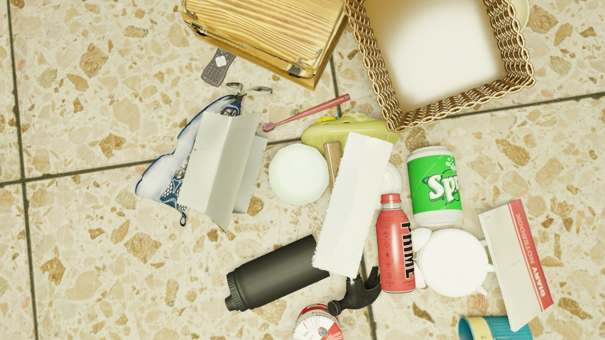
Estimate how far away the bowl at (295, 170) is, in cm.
84.2
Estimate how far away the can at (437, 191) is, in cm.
81.4
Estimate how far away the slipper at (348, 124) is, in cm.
83.8
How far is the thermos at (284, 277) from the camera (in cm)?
81.8
